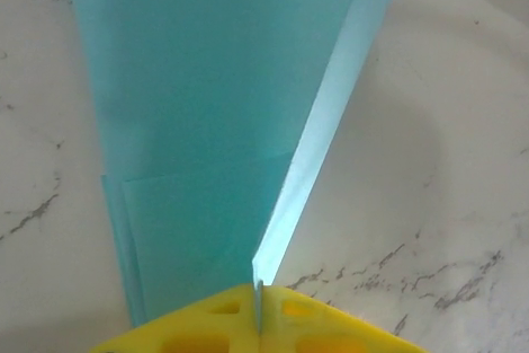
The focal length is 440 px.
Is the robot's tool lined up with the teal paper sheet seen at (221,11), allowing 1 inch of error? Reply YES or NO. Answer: NO
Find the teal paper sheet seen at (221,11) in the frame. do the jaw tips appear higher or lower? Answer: lower
